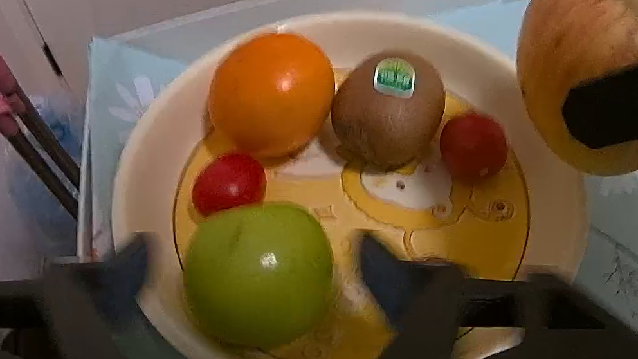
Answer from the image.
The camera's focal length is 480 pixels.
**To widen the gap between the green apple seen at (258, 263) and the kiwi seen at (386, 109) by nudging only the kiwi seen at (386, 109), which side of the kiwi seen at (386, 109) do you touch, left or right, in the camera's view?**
left

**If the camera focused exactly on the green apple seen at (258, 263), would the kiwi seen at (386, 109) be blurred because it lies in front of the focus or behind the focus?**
behind the focus

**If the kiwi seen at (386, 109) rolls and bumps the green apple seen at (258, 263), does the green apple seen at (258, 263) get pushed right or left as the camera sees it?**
left

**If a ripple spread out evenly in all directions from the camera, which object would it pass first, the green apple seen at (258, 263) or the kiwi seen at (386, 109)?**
the green apple

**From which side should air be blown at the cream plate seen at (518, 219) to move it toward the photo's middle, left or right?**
right

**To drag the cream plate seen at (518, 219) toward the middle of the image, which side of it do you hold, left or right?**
left

